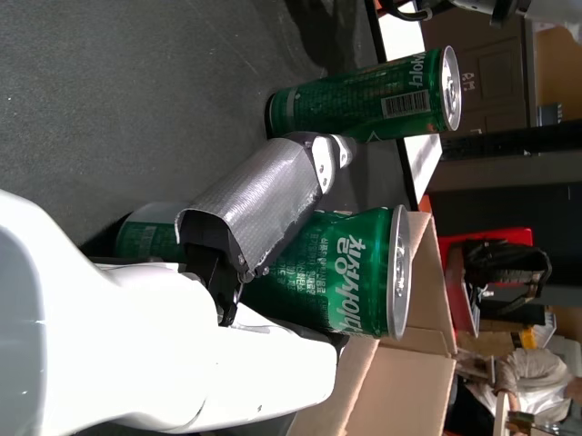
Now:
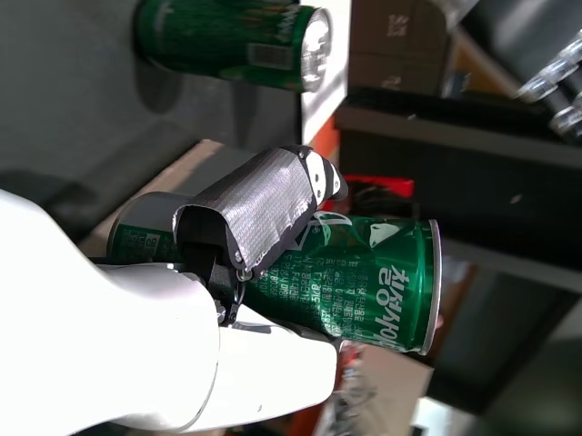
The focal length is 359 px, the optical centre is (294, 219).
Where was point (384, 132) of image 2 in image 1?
[479, 185]
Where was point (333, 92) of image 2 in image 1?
[432, 149]
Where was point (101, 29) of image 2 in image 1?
[244, 126]
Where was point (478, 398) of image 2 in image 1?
out of view
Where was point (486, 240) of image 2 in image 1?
out of view
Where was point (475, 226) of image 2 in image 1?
out of view
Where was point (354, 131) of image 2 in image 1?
[445, 191]
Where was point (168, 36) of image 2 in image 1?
[299, 117]
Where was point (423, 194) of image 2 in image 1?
[545, 242]
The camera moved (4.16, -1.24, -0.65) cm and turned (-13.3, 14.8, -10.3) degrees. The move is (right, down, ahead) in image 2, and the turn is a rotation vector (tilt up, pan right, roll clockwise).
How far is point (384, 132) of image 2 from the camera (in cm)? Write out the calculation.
Same point in image 1: (479, 185)
Lens distortion: small
Corrected for the turn = (479, 185) rotated by (13.3, -14.8, 10.3) degrees = (388, 129)
Shift in x = 388 - 384 = 4 px, too small to triangulate
Depth ~ 300.4 cm
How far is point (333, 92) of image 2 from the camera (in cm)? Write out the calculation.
Same point in image 1: (432, 149)
Lens distortion: small
Corrected for the turn = (432, 149) rotated by (13.3, -14.8, 10.3) degrees = (356, 83)
Shift in x = 356 - 333 = 23 px
Pixels from centre = 356 - 294 = 62 px
Depth = (focal length * move right - pixels from centre * move ahead) / shift = (359 * 4.16 - 62 * (-0.65)) / 23 = (1493.44 - (-40.3)) / 23 = 1533.74 / 23 = 66.7 cm
